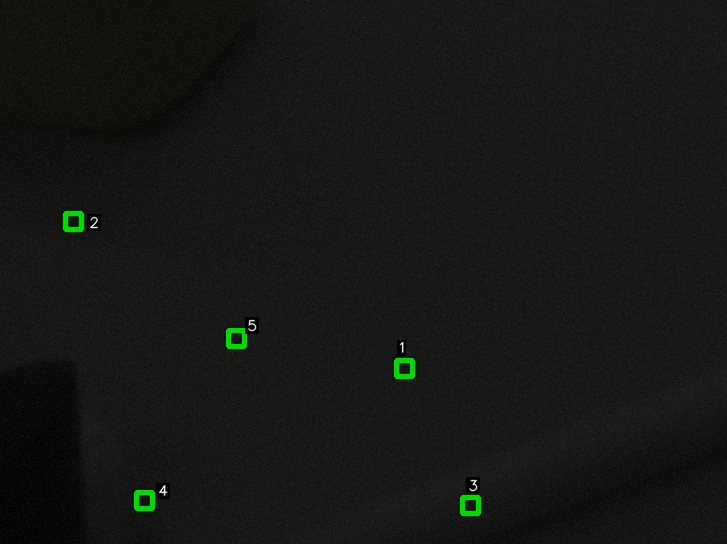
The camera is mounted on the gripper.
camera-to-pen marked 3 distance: 18.3 cm
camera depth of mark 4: 19.8 cm
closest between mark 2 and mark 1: Mark 1
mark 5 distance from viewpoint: 23.4 cm
